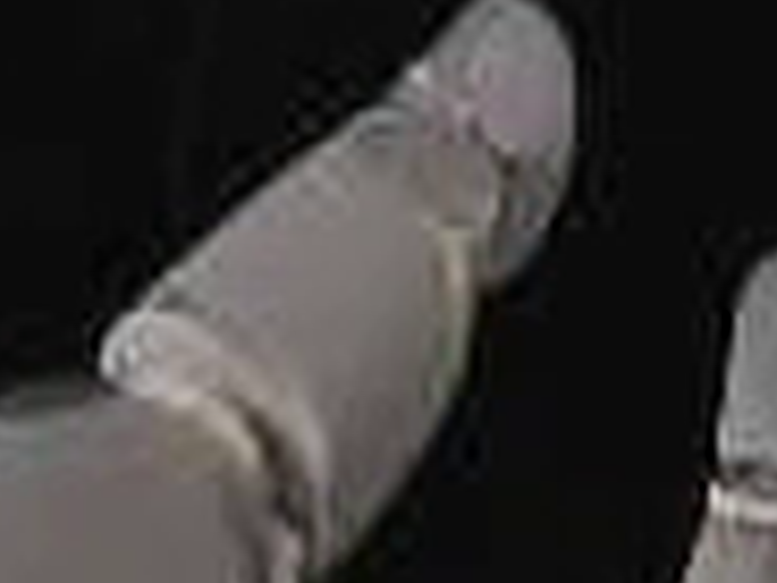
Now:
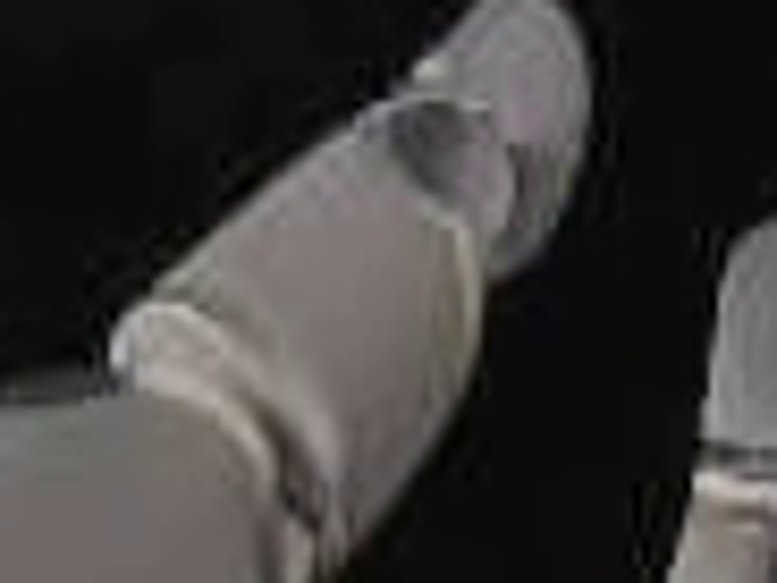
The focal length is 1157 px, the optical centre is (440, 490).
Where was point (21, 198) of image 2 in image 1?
out of view
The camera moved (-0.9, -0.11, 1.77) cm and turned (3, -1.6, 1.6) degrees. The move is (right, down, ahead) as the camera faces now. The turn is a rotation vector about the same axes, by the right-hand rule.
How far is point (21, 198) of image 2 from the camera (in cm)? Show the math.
In image 1: out of view, so can't triangulate
Depth: about 77.4 cm
